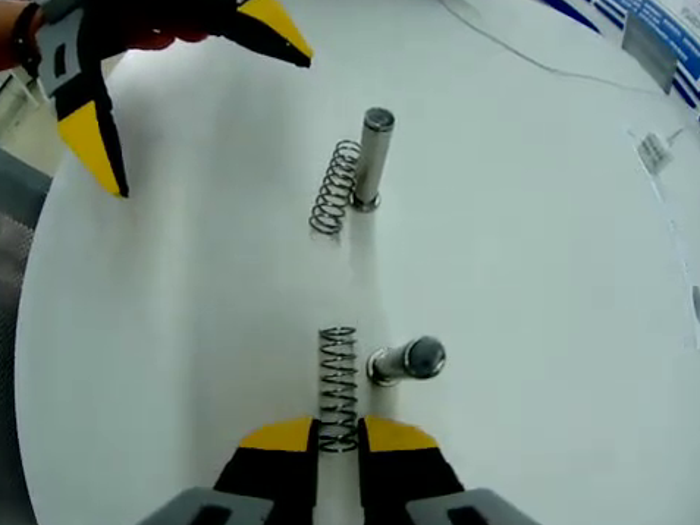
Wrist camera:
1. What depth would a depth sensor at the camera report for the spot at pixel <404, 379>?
Looks like 9 cm.
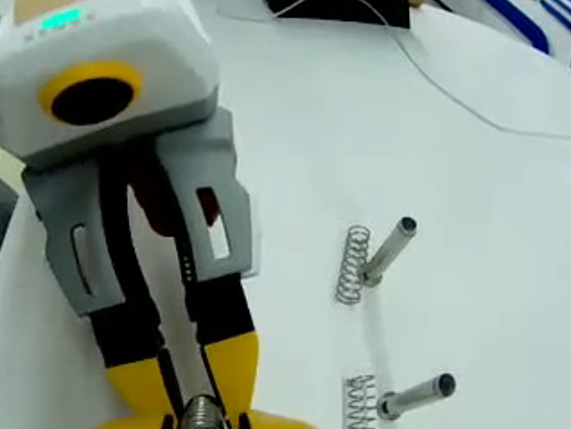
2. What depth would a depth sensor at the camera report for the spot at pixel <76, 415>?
Looks like 15 cm.
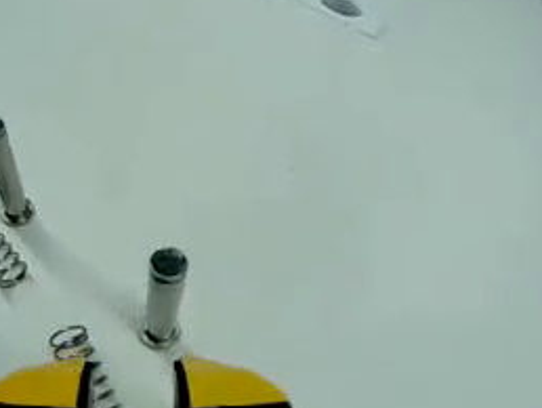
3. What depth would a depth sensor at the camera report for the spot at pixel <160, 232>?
Looks like 20 cm.
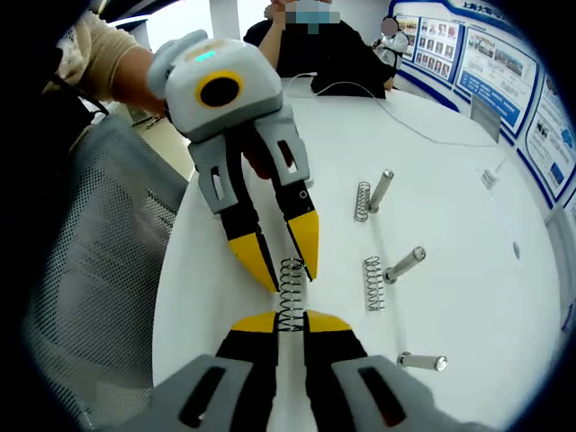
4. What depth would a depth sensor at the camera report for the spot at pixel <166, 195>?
Looks like 23 cm.
